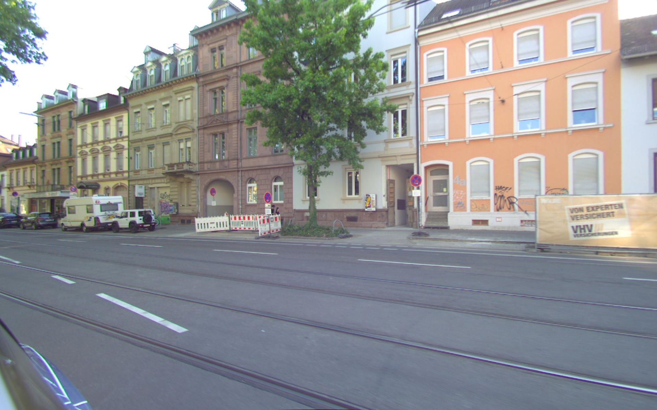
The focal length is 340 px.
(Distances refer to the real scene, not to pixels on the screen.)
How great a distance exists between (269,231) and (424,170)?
9.88 meters

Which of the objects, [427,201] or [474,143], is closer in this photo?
[474,143]

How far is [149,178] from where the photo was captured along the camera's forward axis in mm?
32919

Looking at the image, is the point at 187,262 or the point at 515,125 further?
the point at 515,125

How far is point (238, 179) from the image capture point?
27468mm

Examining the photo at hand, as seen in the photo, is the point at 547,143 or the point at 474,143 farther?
the point at 474,143

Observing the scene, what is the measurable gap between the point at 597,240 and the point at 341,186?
14.2 metres

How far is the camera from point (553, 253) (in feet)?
38.2

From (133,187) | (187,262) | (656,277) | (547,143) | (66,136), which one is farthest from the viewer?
(66,136)

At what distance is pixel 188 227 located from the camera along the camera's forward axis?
28766 mm

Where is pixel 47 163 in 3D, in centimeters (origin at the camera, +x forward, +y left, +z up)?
(4452, 3596, 509)

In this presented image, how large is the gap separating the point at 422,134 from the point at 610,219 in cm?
1077

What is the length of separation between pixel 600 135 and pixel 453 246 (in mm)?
9191

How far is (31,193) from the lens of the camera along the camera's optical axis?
46.9m

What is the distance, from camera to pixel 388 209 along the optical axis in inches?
846

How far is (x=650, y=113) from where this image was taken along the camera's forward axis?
1510 centimetres

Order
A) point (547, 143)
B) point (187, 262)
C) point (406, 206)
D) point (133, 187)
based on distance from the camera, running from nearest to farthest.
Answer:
point (187, 262), point (547, 143), point (406, 206), point (133, 187)

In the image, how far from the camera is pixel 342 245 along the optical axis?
14964 mm

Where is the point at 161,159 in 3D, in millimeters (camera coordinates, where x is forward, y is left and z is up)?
(32444, 15356, 4119)

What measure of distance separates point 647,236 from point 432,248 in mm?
6451

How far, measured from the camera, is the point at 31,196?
42.7 m

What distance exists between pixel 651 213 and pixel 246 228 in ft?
63.2

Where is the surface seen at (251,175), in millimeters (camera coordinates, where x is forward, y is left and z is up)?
(26792, 5670, 2185)
